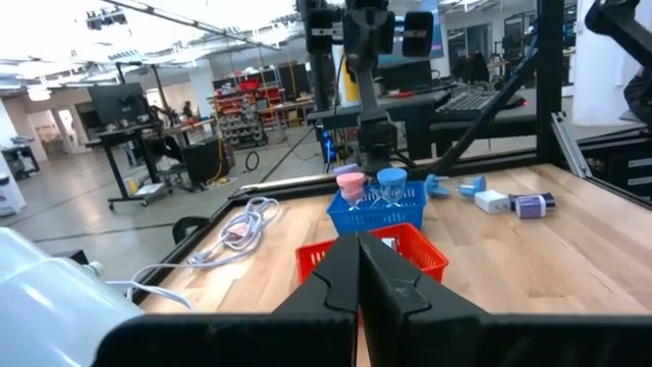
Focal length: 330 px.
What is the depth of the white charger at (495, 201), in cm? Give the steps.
Physical size ≈ 5.3 cm
Edge pixels: (475, 201), (509, 201)
Apparent size = 509 − 475 = 34 px
Depth = focal length × physical size / apparent size = 330 × 5.3 / 34 = 51.4 cm
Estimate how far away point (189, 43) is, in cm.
475.2
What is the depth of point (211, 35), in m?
4.728
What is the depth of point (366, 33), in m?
0.438
